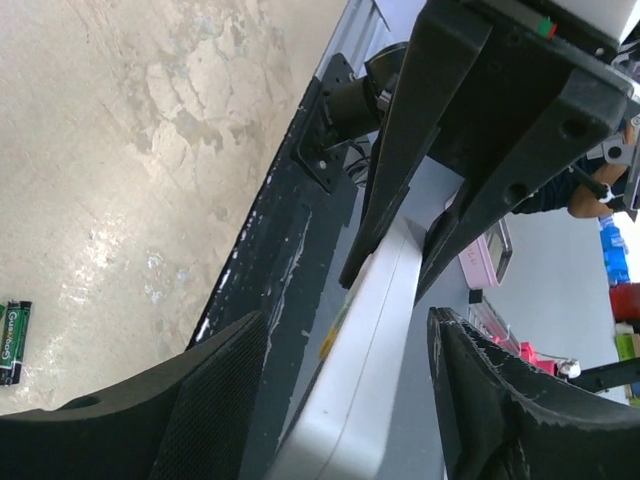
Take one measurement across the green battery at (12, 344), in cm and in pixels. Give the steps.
True size ≈ 4.2 cm
Edges: (6, 385), (19, 301)
Apparent size = √((19 − 6)² + (385 − 301)²) = 85 px
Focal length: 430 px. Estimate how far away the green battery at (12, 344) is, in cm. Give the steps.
Distance from the camera = focal length × true size / apparent size = 430 × 4.2 / 85 = 21.2 cm
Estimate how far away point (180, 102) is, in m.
0.35
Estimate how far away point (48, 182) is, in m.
0.25
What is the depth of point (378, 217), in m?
0.17
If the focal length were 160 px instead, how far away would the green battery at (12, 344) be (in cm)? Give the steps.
Distance from the camera = focal length × true size / apparent size = 160 × 4.2 / 85 = 7.9 cm
